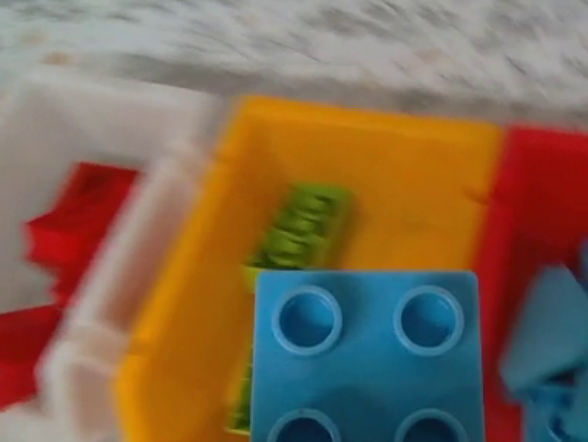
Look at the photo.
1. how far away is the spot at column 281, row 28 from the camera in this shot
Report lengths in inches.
16.4in
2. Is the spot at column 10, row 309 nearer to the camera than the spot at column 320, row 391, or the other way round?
the spot at column 320, row 391
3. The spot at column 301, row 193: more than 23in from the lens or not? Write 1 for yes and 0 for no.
0
